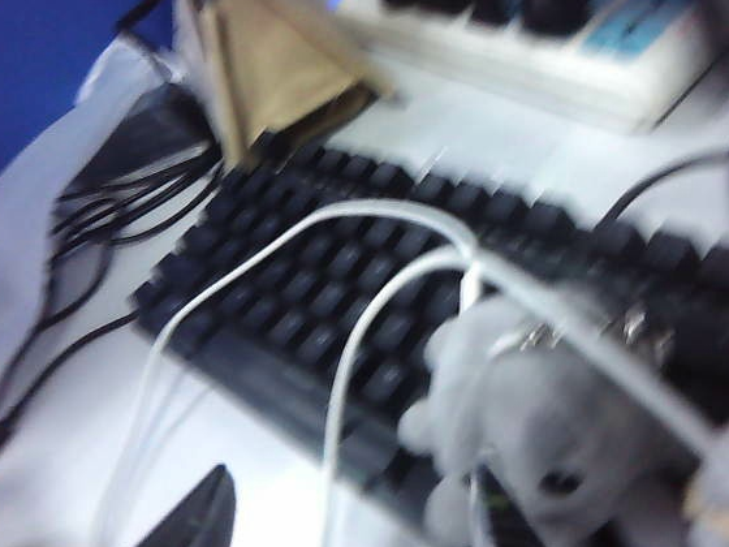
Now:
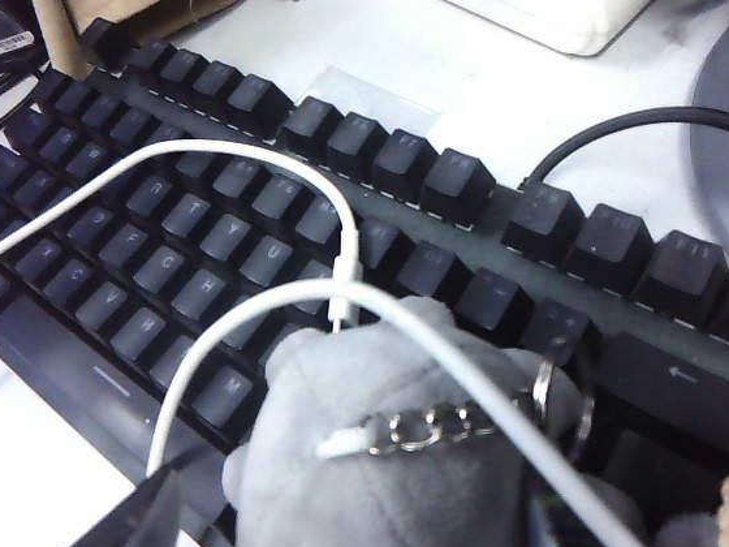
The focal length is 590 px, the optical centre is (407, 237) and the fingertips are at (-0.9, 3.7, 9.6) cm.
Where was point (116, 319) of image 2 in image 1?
[297, 337]
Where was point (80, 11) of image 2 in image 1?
[251, 125]
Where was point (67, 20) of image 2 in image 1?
[239, 133]
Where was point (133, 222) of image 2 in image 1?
[305, 269]
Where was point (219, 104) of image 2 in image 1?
[362, 185]
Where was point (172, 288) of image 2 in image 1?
[339, 312]
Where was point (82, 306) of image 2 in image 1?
[271, 330]
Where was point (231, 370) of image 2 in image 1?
[388, 366]
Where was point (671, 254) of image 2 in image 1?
[712, 262]
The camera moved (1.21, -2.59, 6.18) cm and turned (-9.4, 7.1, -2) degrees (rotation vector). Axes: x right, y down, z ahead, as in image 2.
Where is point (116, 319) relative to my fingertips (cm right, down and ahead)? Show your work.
Same point in image 1: (297, 337)
Lens distortion: small
Corrected for the turn = (297, 337) rotated by (9.4, -7.1, 2) degrees = (219, 236)
Shift in x = 219 - 116 = 103 px
Pixels from centre = 219 - 407 = -188 px
Depth = (focal length * move right - pixels from centre * move ahead) / shift = (590 * 1.21 - (-188) * 6.18) / 103 = (713.9 - (-1161.84)) / 103 = 1875.74 / 103 = 18.2 cm
Right of the camera = (x - centre x) * depth / focal length = (116 - 407) * 18.2 / 590 = -9.0 cm
Down from the camera = (y - centre y) * depth / focal length = (319 - 237) * 18.2 / 590 = 2.5 cm
From the fingertips = (right, down, depth) - fingertips = (-9.0, 2.5, 18.2) - (-0.9, 3.7, 9.6) = (-8.1, -1.2, 8.6) cm
If I closed now, would that point be between the fingertips? no
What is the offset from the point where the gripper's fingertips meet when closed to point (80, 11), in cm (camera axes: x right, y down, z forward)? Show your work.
Same point in image 1: (251, 125)
Lens distortion: small
Corrected for the turn = (251, 125) rotated by (9.4, -7.1, 2) degrees = (166, 6)
Shift in x = 166 - 80 = 86 px
Pixels from centre = 166 - 407 = -241 px
Depth = (focal length * move right - pixels from centre * move ahead) / shift = (590 * 1.21 - (-241) * 6.18) / 86 = (713.9 - (-1489.38)) / 86 = 2203.28 / 86 = 25.6 cm
Right of the camera = (x - centre x) * depth / focal length = (80 - 407) * 25.6 / 590 = -14.2 cm
Down from the camera = (y - centre y) * depth / focal length = (11 - 237) * 25.6 / 590 = -9.8 cm
From the fingertips = (right, down, depth) - fingertips = (-14.2, -9.8, 25.6) - (-0.9, 3.7, 9.6) = (-13.3, -13.5, 16.0) cm
If I closed now, would that point be between the fingertips? no
